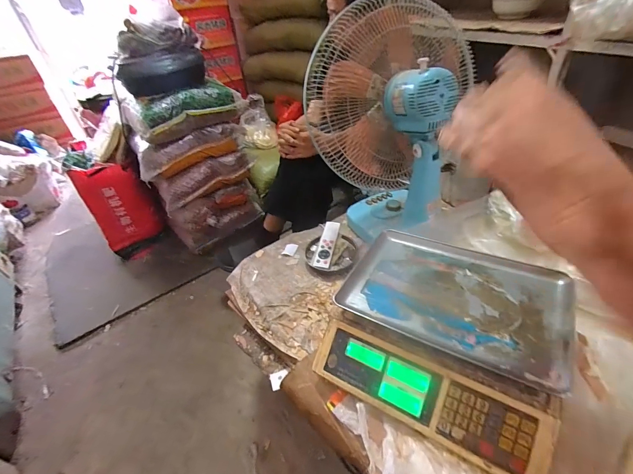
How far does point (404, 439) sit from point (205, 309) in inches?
39.34

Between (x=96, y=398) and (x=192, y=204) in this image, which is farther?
(x=192, y=204)

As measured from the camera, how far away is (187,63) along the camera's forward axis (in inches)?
48.67

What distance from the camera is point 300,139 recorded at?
1043mm

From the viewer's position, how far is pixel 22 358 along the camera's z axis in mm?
1218

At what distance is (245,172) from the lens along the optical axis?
4.867 feet

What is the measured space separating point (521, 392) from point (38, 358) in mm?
1597

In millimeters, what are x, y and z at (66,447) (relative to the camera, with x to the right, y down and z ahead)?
(-703, 593, 876)

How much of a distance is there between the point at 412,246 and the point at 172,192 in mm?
1080

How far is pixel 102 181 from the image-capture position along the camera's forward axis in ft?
4.514

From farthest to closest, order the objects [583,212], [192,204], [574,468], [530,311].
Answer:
1. [192,204]
2. [530,311]
3. [574,468]
4. [583,212]

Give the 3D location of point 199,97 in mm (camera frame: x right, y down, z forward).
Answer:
(-453, -544, 1212)

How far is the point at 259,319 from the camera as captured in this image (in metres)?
0.695

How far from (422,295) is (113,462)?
0.915m

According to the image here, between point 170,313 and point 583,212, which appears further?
point 170,313

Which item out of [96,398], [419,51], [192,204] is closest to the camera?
[419,51]

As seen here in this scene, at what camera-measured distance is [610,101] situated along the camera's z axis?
105.1cm

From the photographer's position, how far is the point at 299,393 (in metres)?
0.561

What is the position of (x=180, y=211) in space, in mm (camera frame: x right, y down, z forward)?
(-595, -113, 1366)

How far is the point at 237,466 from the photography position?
2.717 ft

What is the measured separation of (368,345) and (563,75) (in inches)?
35.96

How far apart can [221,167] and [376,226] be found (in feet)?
2.961

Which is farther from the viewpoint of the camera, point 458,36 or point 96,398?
point 96,398
